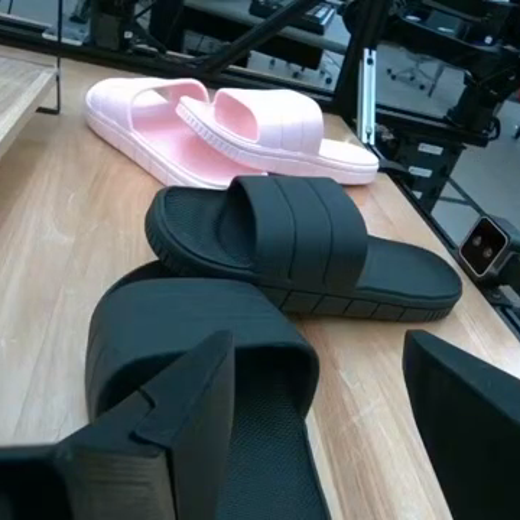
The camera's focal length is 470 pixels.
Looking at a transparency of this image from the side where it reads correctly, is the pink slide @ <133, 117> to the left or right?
left
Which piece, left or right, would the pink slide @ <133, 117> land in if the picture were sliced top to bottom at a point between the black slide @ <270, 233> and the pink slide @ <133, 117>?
left
